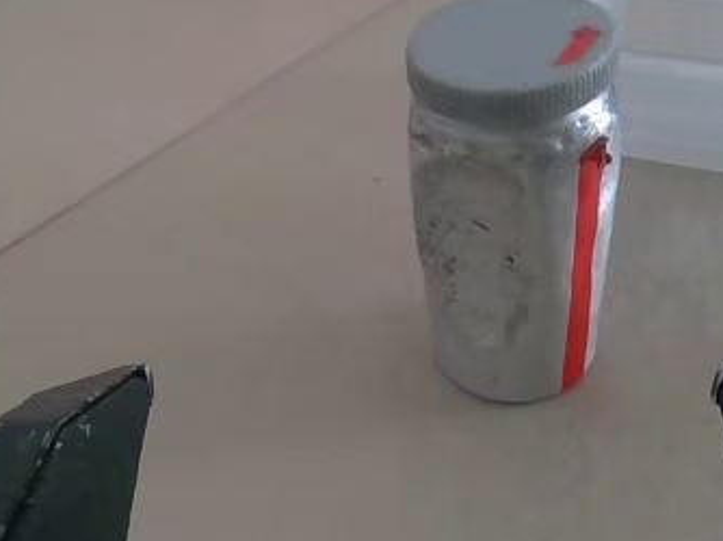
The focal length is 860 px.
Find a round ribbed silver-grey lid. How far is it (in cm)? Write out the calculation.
Location: (511, 59)
Endpoints: (408, 58), (615, 58)
Apparent span = 615 - 408 = 207 px
Physical span ≈ 4.9 cm
Distance from the camera = focal length × physical span / apparent span = 860 × 4.9 / 207 = 20.4 cm
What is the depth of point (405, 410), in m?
0.280
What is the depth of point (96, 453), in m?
0.084
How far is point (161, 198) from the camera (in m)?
0.375
